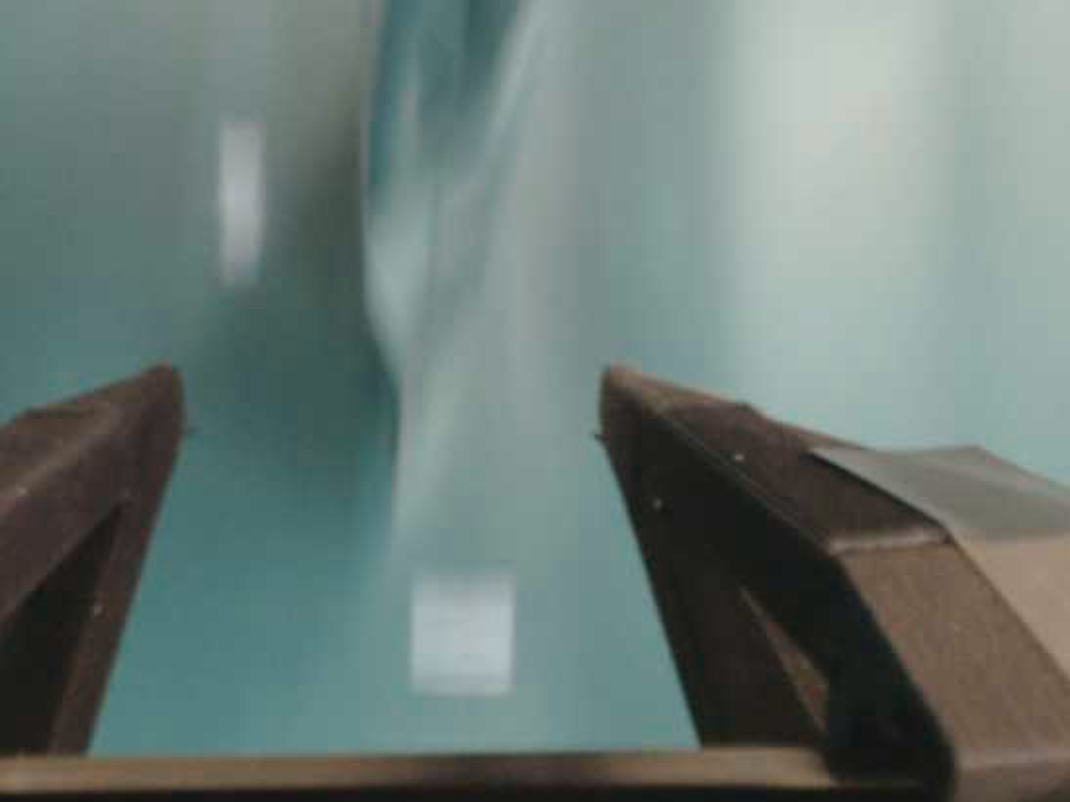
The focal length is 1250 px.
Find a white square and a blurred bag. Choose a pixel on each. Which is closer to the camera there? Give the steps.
White square: at (464, 636), depth ≈ 22.2 cm
Blurred bag: at (454, 165), depth ≈ 26.3 cm
Comparison: 22.2 < 26.3
Closer to the camera: white square
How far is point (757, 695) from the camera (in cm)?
11.8
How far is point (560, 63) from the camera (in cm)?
27.3
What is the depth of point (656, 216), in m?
0.26
